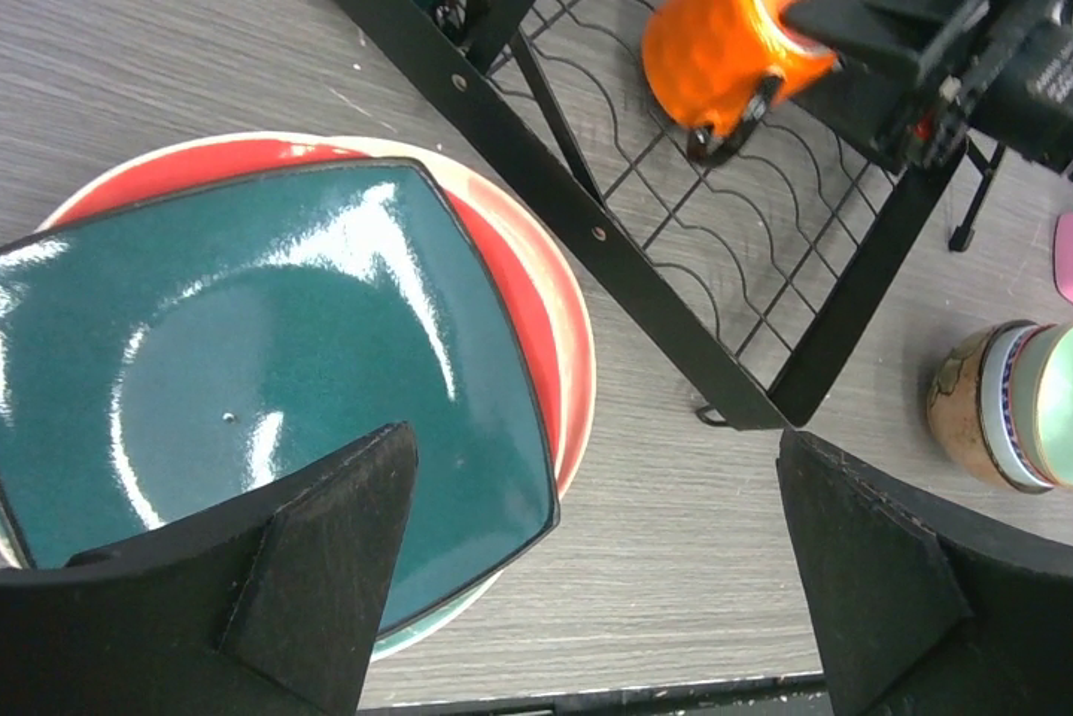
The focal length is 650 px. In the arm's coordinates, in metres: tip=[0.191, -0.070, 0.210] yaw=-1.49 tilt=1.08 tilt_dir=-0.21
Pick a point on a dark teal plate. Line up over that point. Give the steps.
Dark teal plate: at (261, 313)
Going straight down, the gripper lands at: (446, 443)
Gap right in the image ≈ -0.071 m
Gap up in the image ≈ 0.050 m
Image right, in the arm's axes = (cos(yaw), sin(yaw)) = (cos(-1.49), sin(-1.49)) = (0.081, -0.997)
Image up, in the arm's axes = (-sin(yaw), cos(yaw)) = (0.997, 0.081)
Move = gap right * image right + gap up * image up = -0.071 * (0.081, -0.997) + 0.050 * (0.997, 0.081) = (0.044, 0.075) m
Target = tip + move = (0.191, -0.070) + (0.044, 0.075) = (0.235, 0.005) m
Distance to move = sqrt(0.044^2 + 0.075^2) = 0.087 m
Lined up before moving (within 0.02 m)? 0.087 >= 0.02, so no
